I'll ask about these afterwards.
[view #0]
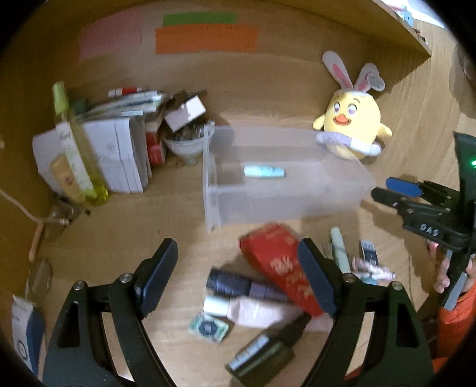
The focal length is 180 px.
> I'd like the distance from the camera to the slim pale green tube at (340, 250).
19.9 cm
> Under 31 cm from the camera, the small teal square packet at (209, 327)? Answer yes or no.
Yes
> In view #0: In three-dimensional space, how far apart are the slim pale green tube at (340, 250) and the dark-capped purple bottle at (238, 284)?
13.7 cm
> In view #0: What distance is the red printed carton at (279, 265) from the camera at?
17.5 cm
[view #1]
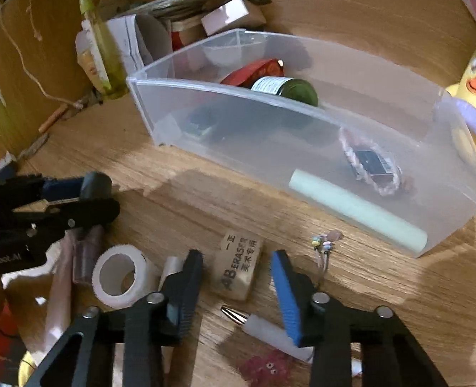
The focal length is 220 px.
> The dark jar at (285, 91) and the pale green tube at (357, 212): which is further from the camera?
The dark jar
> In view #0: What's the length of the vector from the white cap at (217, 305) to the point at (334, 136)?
37.8 cm
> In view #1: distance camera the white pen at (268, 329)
9.4 cm
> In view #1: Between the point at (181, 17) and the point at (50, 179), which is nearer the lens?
The point at (50, 179)
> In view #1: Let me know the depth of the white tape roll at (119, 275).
11.5 cm
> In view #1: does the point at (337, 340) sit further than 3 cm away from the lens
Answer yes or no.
Yes
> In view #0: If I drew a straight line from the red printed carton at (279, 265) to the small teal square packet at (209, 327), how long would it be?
9.7 cm
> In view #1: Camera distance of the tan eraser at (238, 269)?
11.6 cm
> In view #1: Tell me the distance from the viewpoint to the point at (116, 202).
13.7 cm
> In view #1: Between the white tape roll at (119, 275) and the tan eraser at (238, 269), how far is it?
7.4 cm
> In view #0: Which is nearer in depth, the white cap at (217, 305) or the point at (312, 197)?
The white cap at (217, 305)
